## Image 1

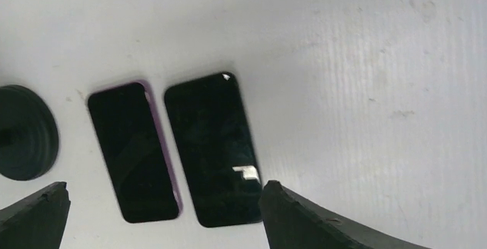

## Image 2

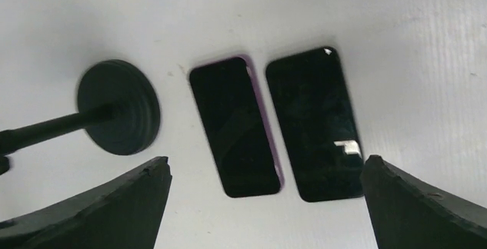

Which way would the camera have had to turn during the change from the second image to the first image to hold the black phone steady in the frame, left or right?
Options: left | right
left
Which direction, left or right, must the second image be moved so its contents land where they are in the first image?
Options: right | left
left
